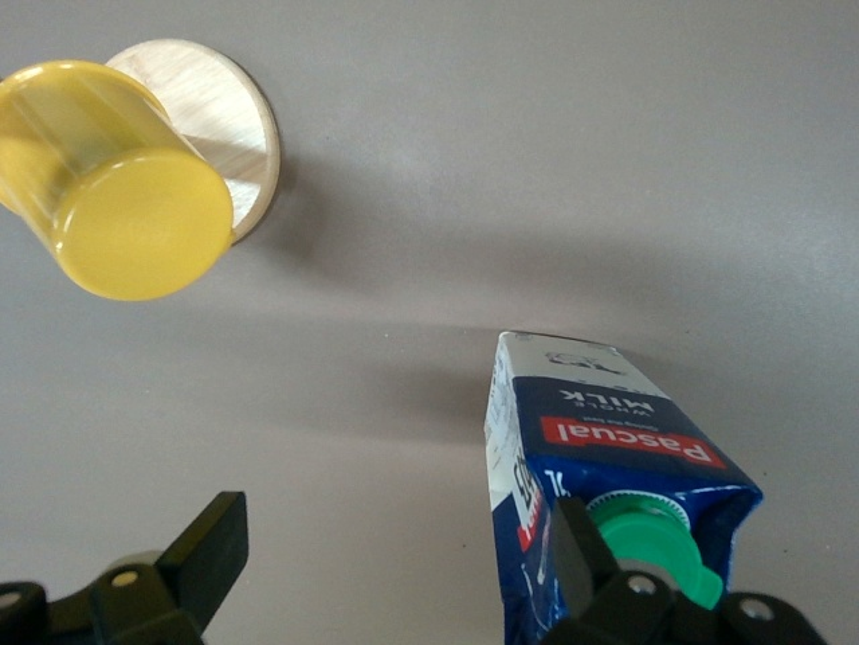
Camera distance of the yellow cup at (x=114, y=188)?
The camera is 0.178 m from the yellow cup at (x=114, y=188).
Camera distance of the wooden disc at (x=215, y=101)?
The camera is 0.321 m from the wooden disc at (x=215, y=101).
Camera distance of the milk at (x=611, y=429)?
The camera is 0.180 m from the milk at (x=611, y=429).
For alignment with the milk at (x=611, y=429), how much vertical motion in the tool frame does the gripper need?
Roughly 0.026 m up.
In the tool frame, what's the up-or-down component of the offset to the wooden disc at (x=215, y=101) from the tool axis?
It's 0.189 m up.
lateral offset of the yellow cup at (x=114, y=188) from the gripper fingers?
0.100 m to the left.
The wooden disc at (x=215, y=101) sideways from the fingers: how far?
It comes to 0.126 m to the left.
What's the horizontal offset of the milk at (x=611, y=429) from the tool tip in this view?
Estimate: 0.072 m to the right.
